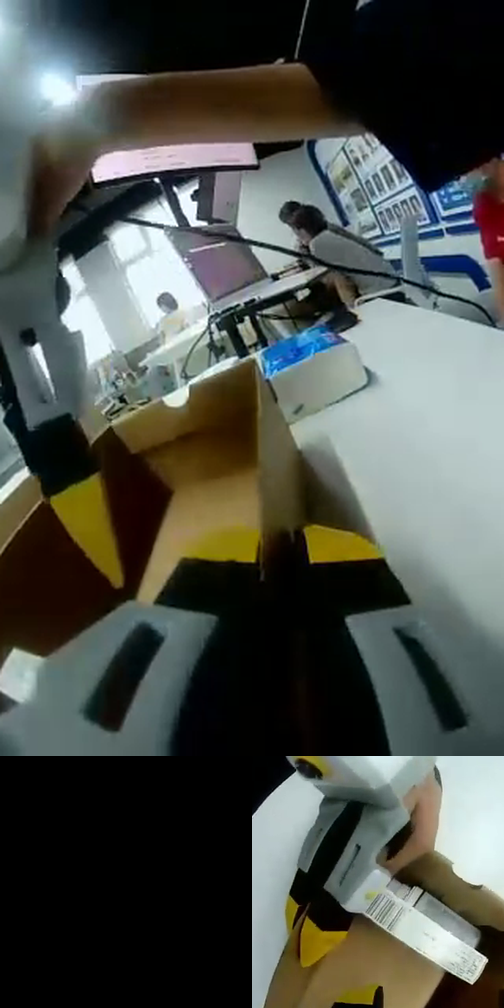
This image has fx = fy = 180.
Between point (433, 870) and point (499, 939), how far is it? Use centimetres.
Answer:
9.3 centimeters
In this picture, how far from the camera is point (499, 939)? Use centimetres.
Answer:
13.9 centimeters
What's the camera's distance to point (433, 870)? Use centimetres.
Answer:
14.6 centimeters
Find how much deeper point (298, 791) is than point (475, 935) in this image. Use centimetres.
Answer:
8.8 centimeters
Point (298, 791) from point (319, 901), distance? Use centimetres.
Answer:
23.2 centimeters
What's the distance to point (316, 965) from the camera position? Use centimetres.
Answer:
18.3 centimeters
